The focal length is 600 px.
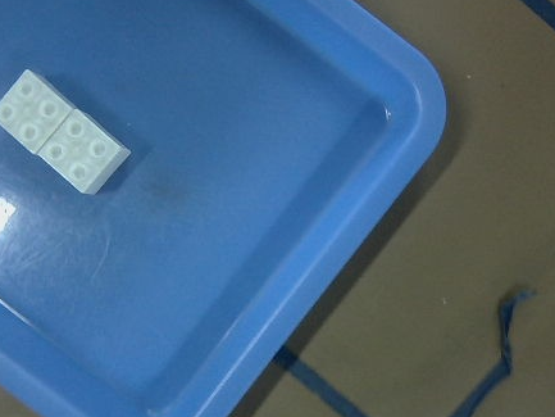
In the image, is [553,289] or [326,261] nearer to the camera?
[326,261]

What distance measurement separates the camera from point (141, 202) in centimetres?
33.3

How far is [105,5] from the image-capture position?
334mm

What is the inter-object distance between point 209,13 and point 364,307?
18.3 centimetres

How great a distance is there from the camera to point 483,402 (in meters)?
0.326

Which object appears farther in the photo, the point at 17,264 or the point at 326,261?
the point at 17,264

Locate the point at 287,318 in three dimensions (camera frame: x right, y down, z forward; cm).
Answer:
(0.5, 5.6, 30.0)

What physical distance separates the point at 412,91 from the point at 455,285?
10.8 cm

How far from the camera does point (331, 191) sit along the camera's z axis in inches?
12.92

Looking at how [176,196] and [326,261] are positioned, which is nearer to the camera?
[326,261]

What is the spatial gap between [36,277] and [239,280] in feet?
0.374

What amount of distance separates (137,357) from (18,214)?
10.4 cm

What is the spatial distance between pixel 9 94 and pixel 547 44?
28.8 cm

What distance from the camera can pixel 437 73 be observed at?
1.076 ft

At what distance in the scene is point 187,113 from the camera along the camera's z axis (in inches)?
13.07

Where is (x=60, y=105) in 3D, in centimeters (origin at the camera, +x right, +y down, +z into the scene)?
(-11.3, -5.3, 31.4)

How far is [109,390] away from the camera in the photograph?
330 mm

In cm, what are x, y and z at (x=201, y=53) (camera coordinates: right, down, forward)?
(-4.1, -8.5, 33.2)

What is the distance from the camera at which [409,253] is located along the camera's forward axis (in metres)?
0.328

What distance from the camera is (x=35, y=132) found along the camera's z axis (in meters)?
0.314

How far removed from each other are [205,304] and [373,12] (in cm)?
18.5
